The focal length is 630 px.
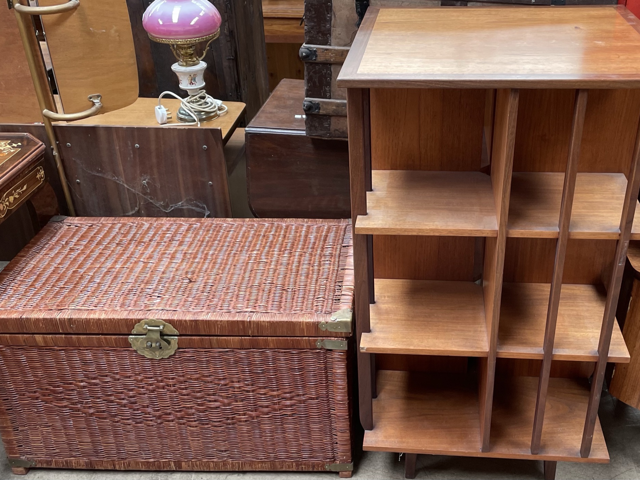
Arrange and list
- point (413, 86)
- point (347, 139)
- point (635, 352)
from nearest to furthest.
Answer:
point (413, 86), point (635, 352), point (347, 139)

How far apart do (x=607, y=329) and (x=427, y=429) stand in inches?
21.8

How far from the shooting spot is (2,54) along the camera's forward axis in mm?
2053

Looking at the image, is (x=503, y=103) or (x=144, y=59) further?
(x=144, y=59)

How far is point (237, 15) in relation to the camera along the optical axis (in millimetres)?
2906

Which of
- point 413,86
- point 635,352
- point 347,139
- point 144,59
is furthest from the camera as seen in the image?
point 144,59

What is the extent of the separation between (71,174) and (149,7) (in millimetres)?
651

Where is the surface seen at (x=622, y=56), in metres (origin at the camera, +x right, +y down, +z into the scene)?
(0.60, -0.36, 1.24)

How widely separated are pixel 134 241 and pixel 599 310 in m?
1.38

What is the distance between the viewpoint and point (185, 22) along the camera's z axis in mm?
2099

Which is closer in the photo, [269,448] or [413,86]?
[413,86]

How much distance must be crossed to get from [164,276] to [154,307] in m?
0.16

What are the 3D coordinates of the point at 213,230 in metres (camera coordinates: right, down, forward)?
(-0.35, -0.03, 2.07)

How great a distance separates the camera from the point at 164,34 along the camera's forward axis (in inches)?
83.4

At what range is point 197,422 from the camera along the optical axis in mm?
1788

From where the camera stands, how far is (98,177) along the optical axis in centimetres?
226

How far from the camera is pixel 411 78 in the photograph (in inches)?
46.7

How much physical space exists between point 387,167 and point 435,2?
18.8 inches

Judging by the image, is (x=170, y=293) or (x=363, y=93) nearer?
(x=363, y=93)

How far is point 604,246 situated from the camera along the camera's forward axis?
1.65 metres

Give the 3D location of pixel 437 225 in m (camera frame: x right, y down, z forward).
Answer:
(0.25, -0.03, 1.35)

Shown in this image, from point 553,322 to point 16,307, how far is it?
54.0 inches

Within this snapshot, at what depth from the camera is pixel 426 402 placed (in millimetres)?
1770
